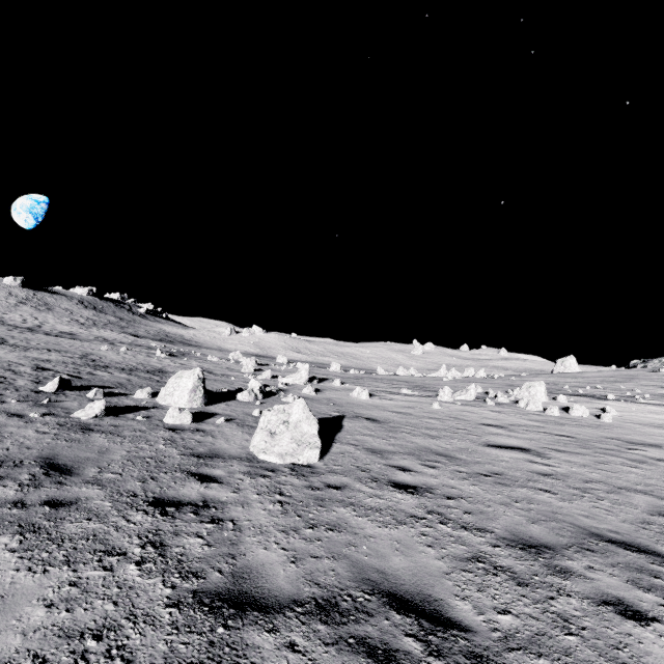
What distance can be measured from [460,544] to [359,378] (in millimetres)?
24352

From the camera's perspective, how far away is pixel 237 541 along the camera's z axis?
411cm

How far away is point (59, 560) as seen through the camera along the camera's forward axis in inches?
134

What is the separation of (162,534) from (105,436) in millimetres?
4454

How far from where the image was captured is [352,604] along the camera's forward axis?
330cm

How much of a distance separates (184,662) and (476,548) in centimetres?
375

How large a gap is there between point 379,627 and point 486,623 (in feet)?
3.62

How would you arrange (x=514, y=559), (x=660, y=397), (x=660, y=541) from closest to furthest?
(x=514, y=559)
(x=660, y=541)
(x=660, y=397)

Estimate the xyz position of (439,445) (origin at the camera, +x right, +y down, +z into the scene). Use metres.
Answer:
(3.14, 3.33, 9.72)

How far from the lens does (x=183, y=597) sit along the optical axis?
3.13m

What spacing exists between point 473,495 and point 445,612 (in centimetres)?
341

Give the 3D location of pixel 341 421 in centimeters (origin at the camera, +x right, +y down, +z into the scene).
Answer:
(34, 313, 1158)

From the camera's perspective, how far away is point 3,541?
3.60 m

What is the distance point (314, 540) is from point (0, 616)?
9.81 ft

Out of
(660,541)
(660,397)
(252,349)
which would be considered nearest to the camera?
(660,541)

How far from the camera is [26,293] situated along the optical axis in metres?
65.7

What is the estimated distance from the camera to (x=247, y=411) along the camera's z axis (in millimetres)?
11734

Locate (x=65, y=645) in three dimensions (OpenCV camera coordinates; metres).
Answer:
(-2.03, 2.39, 2.53)

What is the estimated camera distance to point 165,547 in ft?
12.6

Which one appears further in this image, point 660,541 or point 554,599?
point 660,541

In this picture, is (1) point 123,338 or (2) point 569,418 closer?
(2) point 569,418

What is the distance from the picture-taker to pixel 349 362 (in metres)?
74.9

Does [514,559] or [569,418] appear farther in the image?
[569,418]
